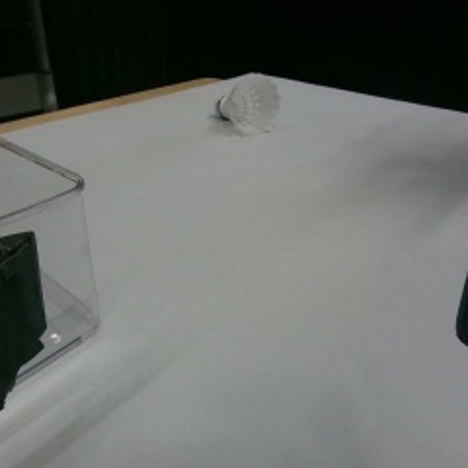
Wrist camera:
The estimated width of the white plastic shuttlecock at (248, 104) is 59 mm.
